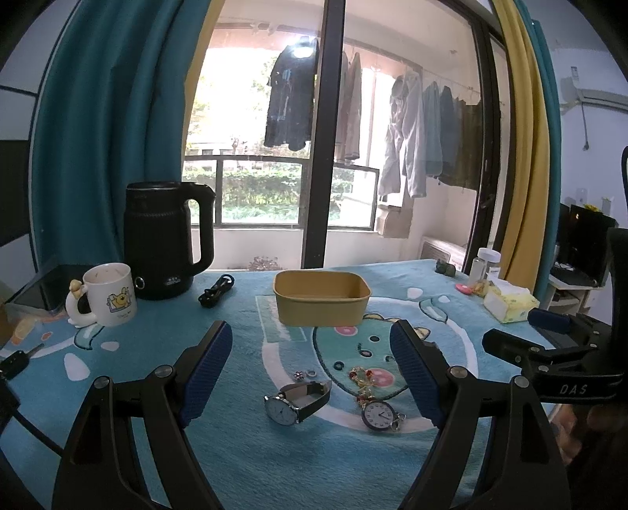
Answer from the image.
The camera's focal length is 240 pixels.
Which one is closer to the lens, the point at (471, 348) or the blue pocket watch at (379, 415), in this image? the blue pocket watch at (379, 415)
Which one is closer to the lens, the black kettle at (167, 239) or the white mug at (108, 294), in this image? the white mug
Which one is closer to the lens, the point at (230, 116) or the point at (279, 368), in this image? the point at (279, 368)
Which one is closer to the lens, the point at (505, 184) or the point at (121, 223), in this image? the point at (121, 223)
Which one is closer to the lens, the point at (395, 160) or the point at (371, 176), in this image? the point at (395, 160)
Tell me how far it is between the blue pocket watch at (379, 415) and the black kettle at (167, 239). 42.2 cm
